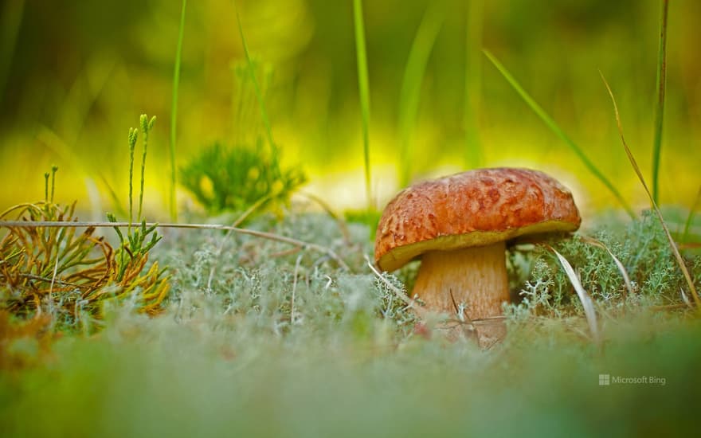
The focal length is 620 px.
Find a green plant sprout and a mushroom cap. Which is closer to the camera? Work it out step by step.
Green plant sprout: pixel (237, 178), depth: about 40.8 cm
Mushroom cap: pixel (471, 213), depth: about 25.1 cm
Comparison: 25.1 < 40.8
Closer to the camera: mushroom cap
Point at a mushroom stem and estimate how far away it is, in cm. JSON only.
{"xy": [465, 282], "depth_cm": 28.7}
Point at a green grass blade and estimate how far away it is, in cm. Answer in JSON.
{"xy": [560, 132], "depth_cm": 32.4}
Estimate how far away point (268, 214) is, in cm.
42.0
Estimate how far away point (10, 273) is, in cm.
24.8
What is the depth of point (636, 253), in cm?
30.9
